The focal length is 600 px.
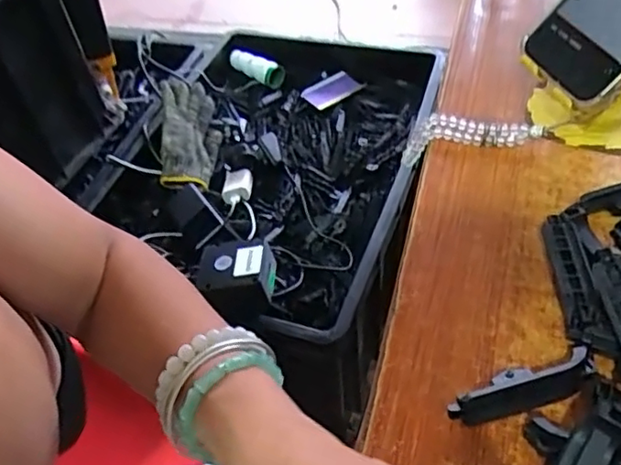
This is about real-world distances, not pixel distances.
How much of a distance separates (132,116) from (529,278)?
84.3 cm

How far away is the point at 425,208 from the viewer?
0.389 meters

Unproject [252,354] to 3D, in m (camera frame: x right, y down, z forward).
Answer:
(-0.027, 0.056, 0.277)

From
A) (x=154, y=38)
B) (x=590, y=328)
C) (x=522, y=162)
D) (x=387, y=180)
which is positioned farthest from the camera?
(x=154, y=38)

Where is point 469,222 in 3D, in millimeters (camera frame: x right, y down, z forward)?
(100, -6, 377)

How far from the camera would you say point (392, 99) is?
1017mm

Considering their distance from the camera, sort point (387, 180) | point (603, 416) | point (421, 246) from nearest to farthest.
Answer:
point (603, 416)
point (421, 246)
point (387, 180)

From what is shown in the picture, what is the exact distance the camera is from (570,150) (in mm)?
411

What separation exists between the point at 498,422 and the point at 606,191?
163 mm

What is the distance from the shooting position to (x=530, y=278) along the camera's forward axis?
344 millimetres

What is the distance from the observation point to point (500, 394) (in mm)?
284

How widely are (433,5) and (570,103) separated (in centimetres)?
139.9

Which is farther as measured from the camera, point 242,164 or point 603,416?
point 242,164

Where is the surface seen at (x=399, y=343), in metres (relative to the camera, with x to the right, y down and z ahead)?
(0.049, 0.061, 0.329)

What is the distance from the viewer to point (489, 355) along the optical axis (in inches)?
12.42

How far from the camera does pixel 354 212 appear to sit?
2.757 feet

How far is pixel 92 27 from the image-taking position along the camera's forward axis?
3.089 feet

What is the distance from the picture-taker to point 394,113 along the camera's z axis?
3.228 feet

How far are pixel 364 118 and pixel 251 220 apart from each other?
10.83 inches

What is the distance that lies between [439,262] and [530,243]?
0.056m

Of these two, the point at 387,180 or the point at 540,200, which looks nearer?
the point at 540,200

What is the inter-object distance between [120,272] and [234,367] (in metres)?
0.098

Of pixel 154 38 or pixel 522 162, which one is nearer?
pixel 522 162
